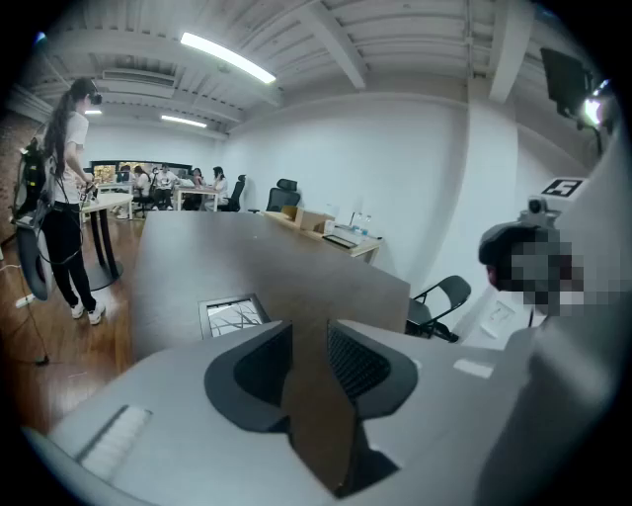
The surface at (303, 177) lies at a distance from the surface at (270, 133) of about 127.7 cm.
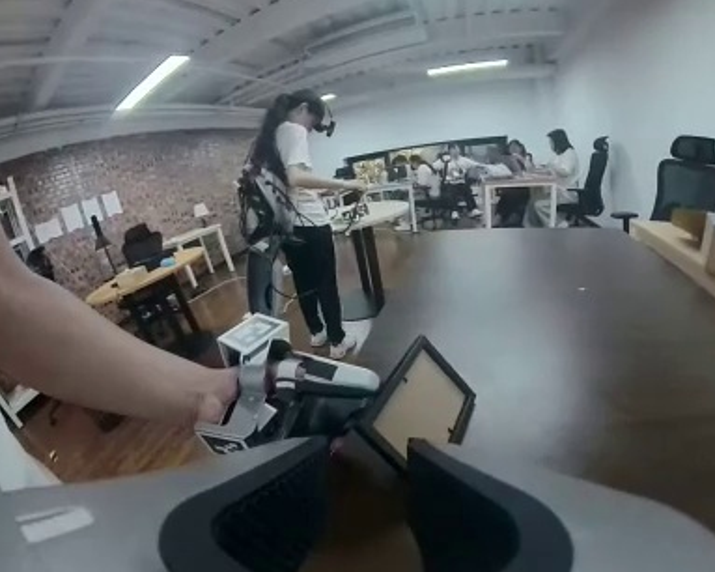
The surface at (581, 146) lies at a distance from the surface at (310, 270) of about 358.7 cm.
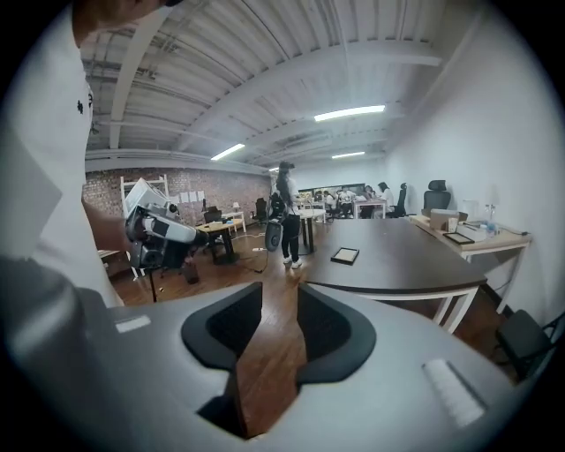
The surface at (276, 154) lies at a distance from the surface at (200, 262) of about 382.1 cm.
